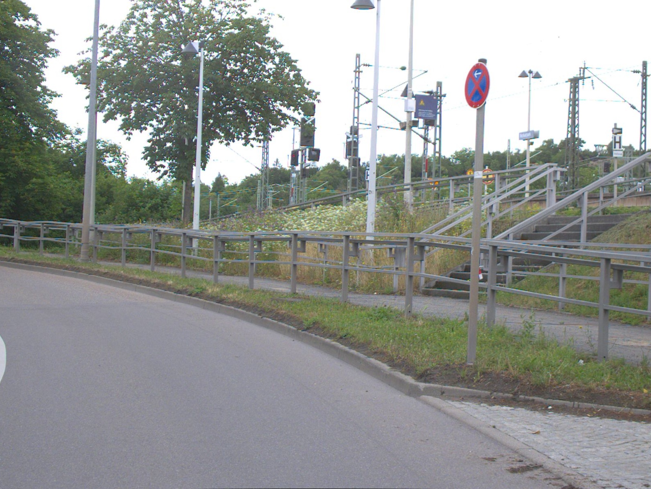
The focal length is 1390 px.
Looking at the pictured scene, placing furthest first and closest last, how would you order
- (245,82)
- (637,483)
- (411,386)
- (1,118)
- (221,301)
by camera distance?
(1,118) → (245,82) → (221,301) → (411,386) → (637,483)

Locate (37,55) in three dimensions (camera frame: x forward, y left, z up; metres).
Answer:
(54.53, 11.31, 7.36)

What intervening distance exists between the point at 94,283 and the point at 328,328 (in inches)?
535

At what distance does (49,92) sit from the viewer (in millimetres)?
55591

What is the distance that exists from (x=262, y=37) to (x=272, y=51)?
156 cm

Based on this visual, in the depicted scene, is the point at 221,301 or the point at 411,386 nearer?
the point at 411,386

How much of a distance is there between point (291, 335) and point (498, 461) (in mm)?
9039

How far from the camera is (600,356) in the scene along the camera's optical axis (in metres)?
13.4

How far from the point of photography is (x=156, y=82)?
142ft

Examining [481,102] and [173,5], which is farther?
[173,5]

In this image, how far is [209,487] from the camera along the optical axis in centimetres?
821

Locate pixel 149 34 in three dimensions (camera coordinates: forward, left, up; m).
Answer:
(41.39, 5.22, 6.21)

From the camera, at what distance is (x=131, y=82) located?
138ft

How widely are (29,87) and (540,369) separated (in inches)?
1752

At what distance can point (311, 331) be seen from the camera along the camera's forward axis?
17.4 metres

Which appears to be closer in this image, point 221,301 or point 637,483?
point 637,483

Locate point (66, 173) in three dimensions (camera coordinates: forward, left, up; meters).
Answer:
(61.38, 11.41, 3.10)

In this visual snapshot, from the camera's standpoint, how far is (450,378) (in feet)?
40.1

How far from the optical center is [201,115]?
136ft

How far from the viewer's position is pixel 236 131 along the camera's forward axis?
41.6 meters

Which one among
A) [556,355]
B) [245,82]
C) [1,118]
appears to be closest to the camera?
[556,355]

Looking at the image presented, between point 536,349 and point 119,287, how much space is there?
16.1 meters

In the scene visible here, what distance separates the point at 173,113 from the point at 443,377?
3380cm
